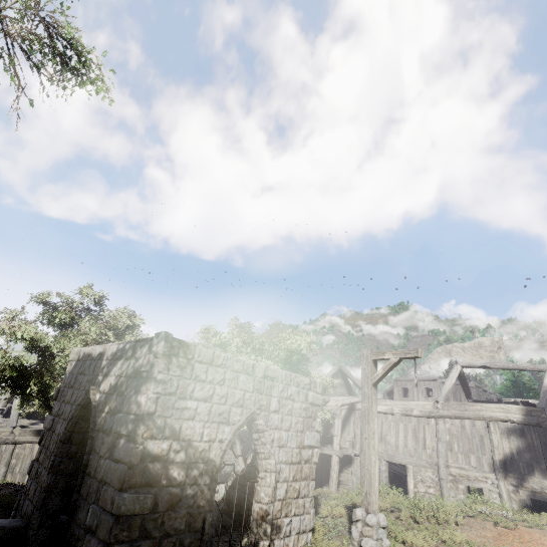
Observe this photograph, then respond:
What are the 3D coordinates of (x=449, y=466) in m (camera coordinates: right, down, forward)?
(8.73, 9.68, 16.09)

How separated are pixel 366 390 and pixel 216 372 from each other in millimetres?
3739

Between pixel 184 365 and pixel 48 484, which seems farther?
pixel 48 484

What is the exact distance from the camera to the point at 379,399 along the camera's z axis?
1988 centimetres

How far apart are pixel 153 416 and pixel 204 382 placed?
1.37 metres

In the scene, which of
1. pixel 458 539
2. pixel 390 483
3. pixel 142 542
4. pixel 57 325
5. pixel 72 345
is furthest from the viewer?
pixel 390 483

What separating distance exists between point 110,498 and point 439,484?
16.6 m

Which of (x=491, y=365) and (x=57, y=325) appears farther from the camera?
(x=491, y=365)

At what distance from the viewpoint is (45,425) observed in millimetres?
9485

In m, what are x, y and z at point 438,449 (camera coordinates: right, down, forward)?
(8.47, 9.15, 16.67)

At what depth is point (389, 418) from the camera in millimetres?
19039

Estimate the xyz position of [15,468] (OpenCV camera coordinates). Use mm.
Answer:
(-15418, 11679, 18310)

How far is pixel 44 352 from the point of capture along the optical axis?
13.6 m

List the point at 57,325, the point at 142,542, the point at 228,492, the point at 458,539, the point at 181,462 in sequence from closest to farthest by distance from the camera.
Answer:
the point at 142,542
the point at 181,462
the point at 458,539
the point at 228,492
the point at 57,325

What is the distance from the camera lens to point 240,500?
34.3ft

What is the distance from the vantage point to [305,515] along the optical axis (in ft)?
29.2

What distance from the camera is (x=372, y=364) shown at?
8.20 metres

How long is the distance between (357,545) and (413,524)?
4.79m

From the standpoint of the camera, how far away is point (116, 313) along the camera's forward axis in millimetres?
17214

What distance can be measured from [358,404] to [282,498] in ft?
43.6

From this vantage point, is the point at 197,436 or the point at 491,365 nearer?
the point at 197,436

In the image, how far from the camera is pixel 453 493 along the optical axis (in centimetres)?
1557

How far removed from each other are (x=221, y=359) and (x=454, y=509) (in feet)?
33.4
